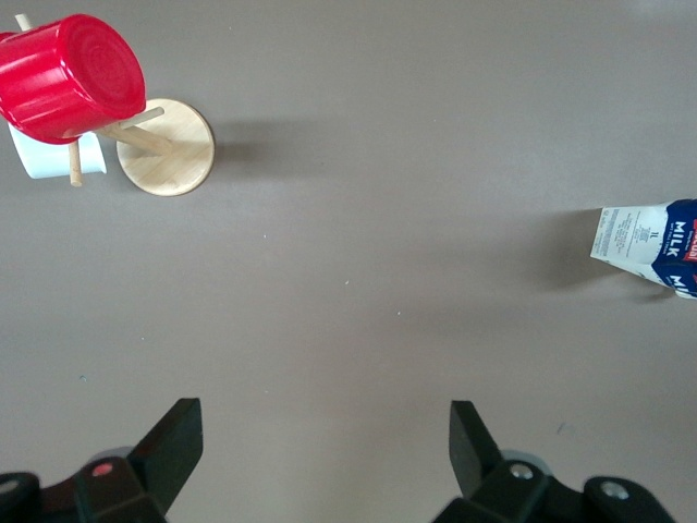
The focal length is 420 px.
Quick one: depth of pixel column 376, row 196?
Roughly 57.6 cm.
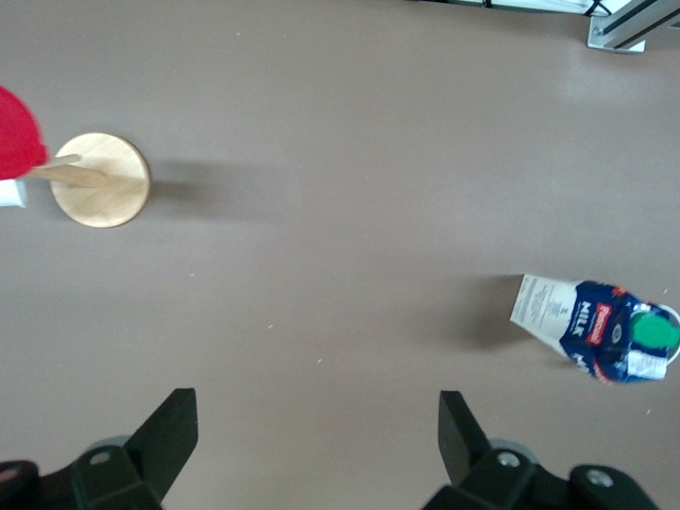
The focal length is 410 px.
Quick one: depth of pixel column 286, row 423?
Roughly 59.7 cm.
